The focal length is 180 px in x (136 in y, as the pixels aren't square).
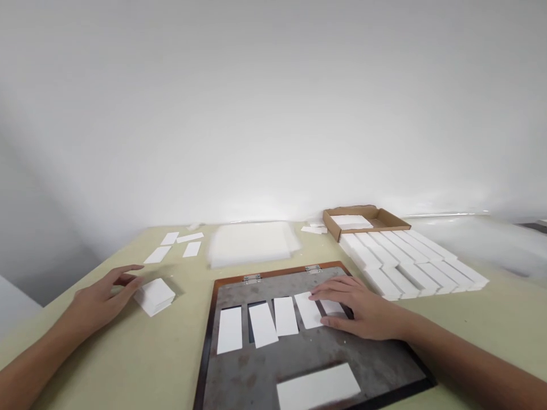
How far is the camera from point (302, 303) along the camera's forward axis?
348mm

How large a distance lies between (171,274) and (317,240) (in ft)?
1.34

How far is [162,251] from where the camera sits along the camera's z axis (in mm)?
557

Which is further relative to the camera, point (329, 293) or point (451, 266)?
point (451, 266)

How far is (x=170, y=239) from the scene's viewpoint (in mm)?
615

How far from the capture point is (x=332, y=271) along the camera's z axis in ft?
1.39

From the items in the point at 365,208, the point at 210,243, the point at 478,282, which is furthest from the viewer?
the point at 365,208

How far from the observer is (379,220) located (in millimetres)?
710

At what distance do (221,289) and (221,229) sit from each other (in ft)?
1.00

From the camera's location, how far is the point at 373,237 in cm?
51.1

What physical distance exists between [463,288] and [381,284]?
0.18m

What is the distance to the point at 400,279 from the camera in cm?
37.5

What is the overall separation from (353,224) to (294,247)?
0.910ft

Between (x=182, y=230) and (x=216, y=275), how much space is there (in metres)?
0.30

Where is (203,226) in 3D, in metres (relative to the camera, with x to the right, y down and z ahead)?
(-0.250, 0.105, 0.690)

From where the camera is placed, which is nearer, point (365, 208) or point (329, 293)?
point (329, 293)

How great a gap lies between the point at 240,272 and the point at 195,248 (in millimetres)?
192

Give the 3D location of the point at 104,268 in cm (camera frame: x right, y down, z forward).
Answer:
(-42.7, 21.5, 50.7)

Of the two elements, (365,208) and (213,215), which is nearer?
(365,208)

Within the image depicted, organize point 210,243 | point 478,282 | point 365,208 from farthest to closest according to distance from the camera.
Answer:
point 365,208, point 210,243, point 478,282

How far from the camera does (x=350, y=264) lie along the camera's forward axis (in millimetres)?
467

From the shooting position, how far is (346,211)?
667mm

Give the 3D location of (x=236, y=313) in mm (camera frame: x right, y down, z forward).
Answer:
(-66, 264, 339)
